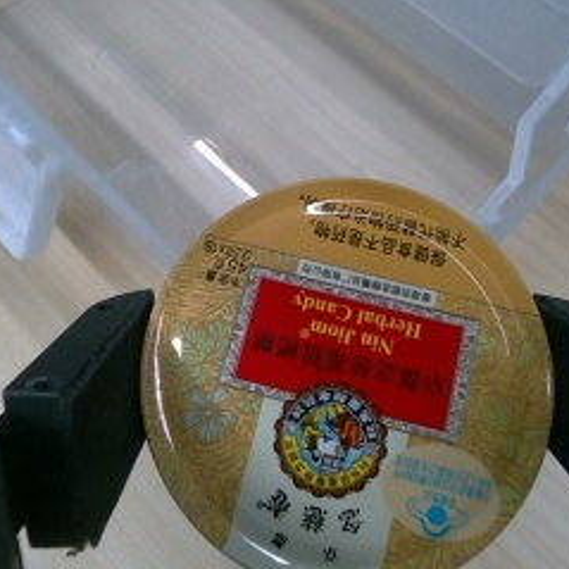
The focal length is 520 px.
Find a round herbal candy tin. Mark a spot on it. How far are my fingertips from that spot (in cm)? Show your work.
Where the fingertips would meet: at (328, 313), depth ≈ 11.2 cm
Round herbal candy tin: at (346, 389), depth ≈ 7.4 cm
Ahead = object depth - fingertip depth = 7.4 - 11.2 = -3.8 cm
Right of the fingertips ≈ 0.0 cm
Down from the fingertips ≈ 0.9 cm
Distance = √(ahead² + right² + down²) = √((-3.8)² + 0.0² + 0.9²) = 3.9 cm
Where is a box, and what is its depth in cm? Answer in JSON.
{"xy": [182, 103], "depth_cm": 29.8}
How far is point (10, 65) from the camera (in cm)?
30.4
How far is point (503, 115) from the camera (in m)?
0.302
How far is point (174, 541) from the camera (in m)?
0.216
